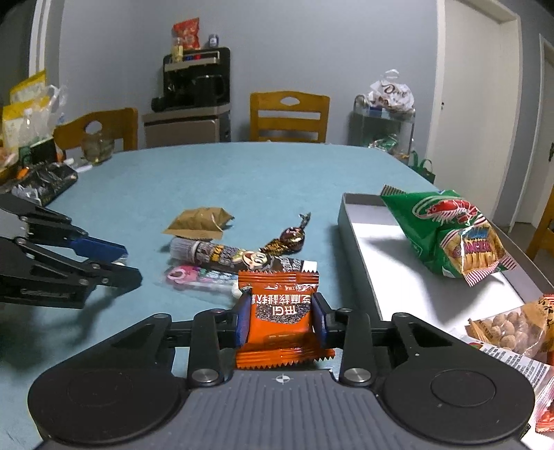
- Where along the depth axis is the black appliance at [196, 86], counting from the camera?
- About 118.1 cm.
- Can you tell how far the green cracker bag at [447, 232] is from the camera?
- About 18.9 cm.
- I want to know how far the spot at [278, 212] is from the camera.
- About 32.8 cm.
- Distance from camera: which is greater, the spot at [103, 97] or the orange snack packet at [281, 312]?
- The spot at [103, 97].
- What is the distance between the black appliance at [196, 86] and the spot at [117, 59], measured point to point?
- About 67.1 cm.
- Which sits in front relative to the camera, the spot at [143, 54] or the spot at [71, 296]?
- The spot at [71, 296].
